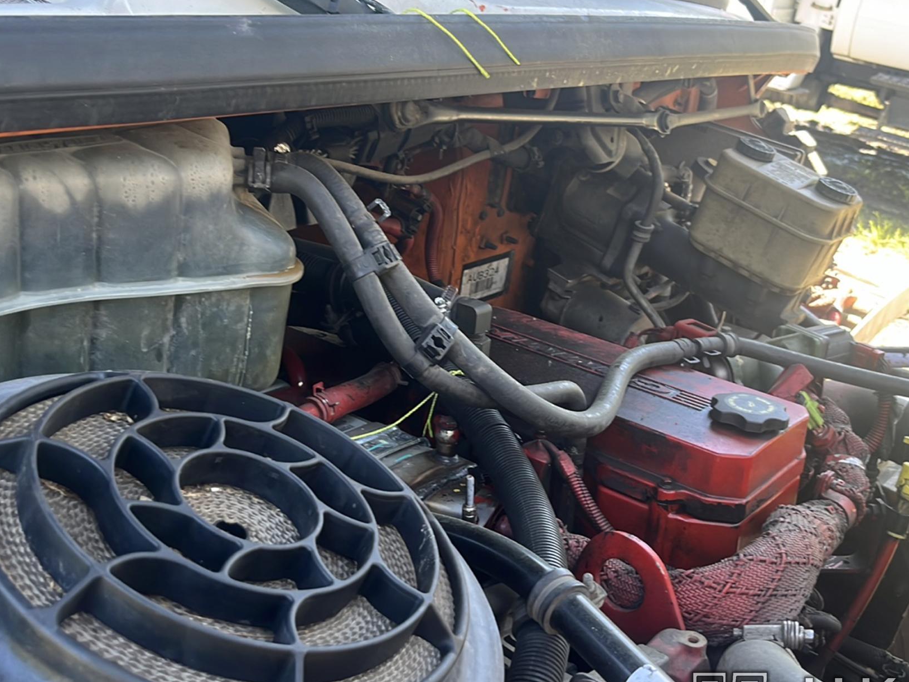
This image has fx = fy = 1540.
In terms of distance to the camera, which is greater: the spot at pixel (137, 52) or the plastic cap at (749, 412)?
the plastic cap at (749, 412)
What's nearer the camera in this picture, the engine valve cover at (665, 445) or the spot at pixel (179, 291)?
the spot at pixel (179, 291)
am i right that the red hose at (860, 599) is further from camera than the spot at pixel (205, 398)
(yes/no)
yes
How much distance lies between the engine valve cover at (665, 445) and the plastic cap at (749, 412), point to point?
0.11 metres
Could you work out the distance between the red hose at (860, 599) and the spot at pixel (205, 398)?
0.96 metres
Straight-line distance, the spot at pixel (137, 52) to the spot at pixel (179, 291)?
0.24 metres
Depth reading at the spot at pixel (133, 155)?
1.42 metres
